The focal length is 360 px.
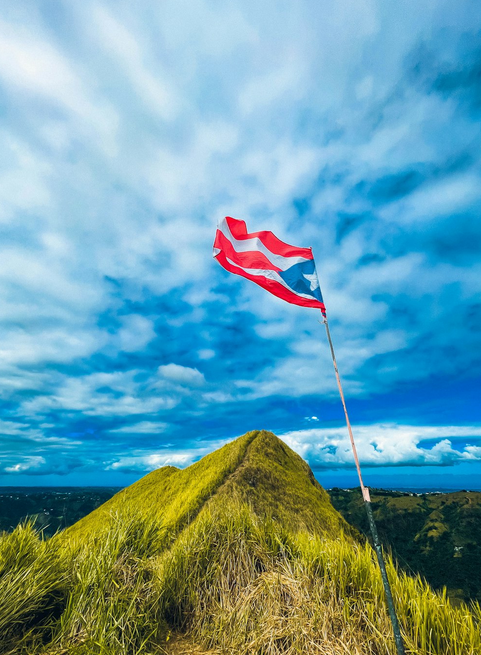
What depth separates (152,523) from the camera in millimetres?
6644

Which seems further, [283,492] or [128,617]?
[283,492]

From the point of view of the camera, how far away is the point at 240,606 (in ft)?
18.6

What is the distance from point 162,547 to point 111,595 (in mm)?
2447

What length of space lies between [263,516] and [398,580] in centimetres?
378

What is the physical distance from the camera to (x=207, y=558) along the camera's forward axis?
631cm

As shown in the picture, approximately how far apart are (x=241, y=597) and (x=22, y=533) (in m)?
3.61

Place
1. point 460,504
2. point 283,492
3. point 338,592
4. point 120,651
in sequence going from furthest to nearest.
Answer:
point 460,504 > point 283,492 > point 338,592 > point 120,651

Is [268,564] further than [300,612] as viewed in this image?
Yes

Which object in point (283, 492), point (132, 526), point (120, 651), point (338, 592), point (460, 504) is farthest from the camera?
point (460, 504)

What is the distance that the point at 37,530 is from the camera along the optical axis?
5.95 m

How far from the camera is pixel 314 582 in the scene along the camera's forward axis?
5.55m

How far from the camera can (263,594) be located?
5.68 m

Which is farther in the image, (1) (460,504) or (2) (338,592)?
(1) (460,504)

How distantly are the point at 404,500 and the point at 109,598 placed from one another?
88.1m

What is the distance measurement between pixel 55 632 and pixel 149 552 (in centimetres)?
174

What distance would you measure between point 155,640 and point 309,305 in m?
5.78

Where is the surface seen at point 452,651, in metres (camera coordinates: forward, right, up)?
(4.17, 2.47, -3.76)

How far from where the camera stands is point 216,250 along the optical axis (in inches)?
308

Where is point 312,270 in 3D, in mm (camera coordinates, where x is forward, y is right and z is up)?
(6880, 1385, 1128)

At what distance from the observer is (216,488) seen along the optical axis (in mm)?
9503

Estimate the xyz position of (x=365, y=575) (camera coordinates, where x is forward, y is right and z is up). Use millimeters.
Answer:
(5257, 1830, -3625)

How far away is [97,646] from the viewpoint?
446 cm
